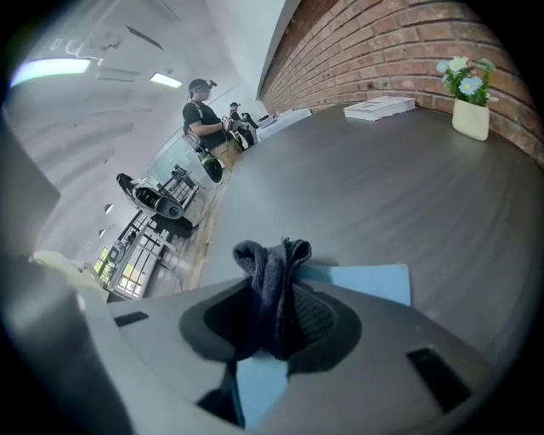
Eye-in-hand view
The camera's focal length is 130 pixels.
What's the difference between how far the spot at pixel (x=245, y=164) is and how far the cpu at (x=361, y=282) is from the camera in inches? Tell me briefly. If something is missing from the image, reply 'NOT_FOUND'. NOT_FOUND
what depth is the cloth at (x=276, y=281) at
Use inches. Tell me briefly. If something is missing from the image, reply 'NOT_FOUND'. The camera is 3.4 inches from the cloth at (x=276, y=281).
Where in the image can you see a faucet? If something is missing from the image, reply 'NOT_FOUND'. NOT_FOUND
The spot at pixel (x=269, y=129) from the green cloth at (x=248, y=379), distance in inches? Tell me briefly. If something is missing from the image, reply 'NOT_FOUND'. NOT_FOUND
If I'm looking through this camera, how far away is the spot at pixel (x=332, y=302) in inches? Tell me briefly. Approximately 2.4 inches.
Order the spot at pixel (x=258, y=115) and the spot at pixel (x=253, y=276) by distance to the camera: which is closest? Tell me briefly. Should be the spot at pixel (x=253, y=276).
